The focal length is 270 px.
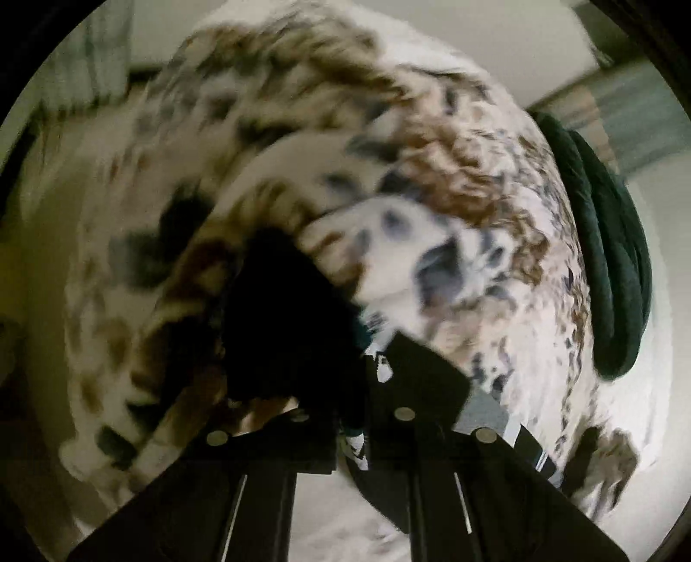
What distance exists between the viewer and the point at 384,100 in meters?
0.189

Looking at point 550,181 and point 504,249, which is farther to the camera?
point 550,181

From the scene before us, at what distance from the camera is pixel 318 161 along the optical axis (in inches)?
6.11

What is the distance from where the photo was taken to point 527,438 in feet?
0.713

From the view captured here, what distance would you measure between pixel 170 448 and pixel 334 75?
296 mm

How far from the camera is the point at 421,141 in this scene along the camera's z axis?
198 mm

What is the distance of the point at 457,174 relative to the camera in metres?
0.212

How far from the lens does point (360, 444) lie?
12.5 centimetres

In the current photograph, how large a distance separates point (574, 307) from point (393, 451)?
0.503 m

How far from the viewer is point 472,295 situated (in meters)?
0.189

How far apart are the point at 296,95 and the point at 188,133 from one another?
0.288ft

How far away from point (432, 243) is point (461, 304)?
49 mm

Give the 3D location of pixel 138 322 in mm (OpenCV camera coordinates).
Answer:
(-115, 15, 110)

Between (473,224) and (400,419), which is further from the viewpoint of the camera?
(473,224)

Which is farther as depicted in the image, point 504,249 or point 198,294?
point 504,249

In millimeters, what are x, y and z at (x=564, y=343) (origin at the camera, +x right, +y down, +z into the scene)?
(338, 77, 306)

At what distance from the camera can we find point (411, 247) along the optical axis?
17.0 centimetres
